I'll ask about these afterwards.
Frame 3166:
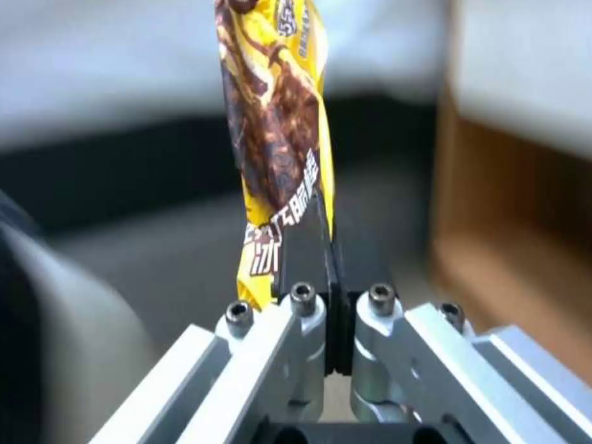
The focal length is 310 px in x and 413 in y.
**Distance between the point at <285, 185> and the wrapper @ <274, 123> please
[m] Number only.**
0.021

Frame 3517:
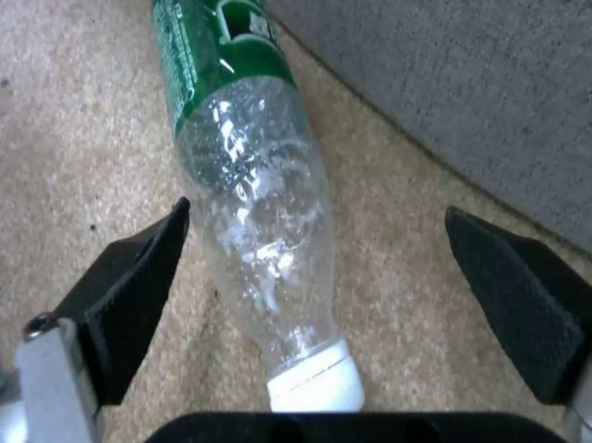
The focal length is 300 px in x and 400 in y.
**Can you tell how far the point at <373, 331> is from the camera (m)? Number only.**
0.140

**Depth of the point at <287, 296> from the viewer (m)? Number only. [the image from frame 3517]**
0.105

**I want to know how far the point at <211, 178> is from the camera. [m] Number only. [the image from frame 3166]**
0.450

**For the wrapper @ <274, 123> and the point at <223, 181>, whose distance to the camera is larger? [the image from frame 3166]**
point at <223, 181>

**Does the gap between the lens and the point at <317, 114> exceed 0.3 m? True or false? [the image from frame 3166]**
False.

